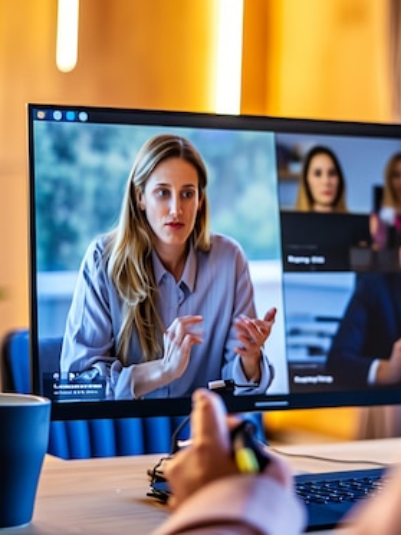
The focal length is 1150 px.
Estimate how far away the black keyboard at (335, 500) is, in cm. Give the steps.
Edges: (294, 480), (386, 472)
Actual size ≈ 10.5 cm
Size in pixels = √((386 - 294)² + (480 - 472)²) = 92 px
Distance = focal length × actual size / size in pixels = 1150 × 10.5 / 92 = 131.2 cm
